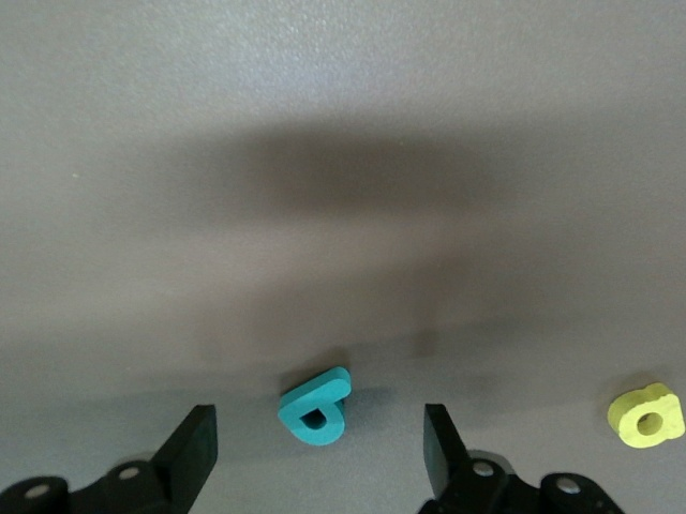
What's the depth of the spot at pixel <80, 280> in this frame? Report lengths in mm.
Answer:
146 millimeters
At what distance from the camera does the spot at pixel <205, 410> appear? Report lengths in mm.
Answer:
146 millimeters
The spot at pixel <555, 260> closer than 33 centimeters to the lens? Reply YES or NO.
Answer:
YES
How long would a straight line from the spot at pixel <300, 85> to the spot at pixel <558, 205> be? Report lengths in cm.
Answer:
9.3 centimeters
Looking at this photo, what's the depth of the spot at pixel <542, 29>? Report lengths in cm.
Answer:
12.0 centimeters
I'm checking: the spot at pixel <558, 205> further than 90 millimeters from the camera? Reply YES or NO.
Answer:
YES
